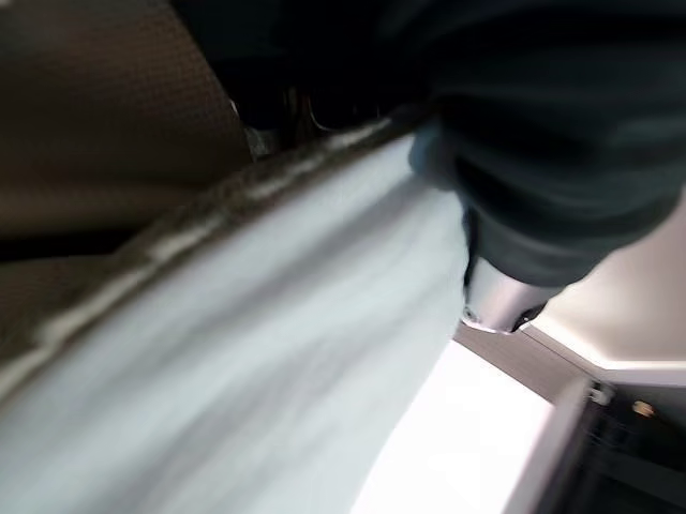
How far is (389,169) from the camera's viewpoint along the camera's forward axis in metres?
0.079

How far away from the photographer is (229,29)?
7.4 cm

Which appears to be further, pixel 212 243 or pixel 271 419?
pixel 271 419

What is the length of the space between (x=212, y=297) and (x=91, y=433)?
0.035m

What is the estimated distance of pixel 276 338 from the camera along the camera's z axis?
0.281 ft

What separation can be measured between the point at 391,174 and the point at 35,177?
8.2 centimetres

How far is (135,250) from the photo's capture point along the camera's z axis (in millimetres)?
66

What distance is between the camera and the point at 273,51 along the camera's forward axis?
0.076 metres

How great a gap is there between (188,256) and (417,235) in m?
0.056

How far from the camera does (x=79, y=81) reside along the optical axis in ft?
0.248

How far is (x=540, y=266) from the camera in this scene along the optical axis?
0.084 m

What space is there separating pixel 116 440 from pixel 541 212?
0.101 m

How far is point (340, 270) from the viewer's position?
86mm

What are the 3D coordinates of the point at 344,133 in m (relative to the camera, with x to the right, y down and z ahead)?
(-0.001, -0.032, 0.075)

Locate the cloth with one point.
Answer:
[269, 352]

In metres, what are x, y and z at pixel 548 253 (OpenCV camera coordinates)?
(0.047, -0.005, 0.079)
